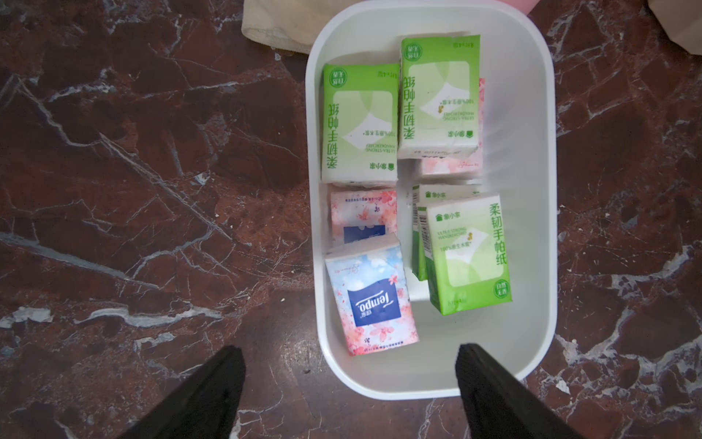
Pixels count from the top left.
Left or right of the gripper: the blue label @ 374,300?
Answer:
right
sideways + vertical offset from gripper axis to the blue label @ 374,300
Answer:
right 17 millimetres and down 36 millimetres
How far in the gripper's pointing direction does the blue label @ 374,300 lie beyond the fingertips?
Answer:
65 millimetres
